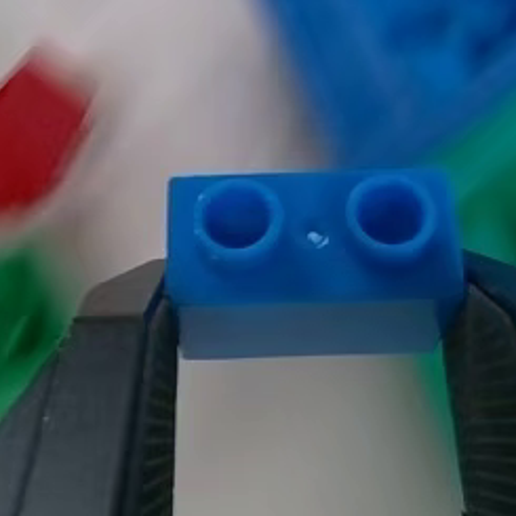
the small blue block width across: 32 mm
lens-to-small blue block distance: 90 mm
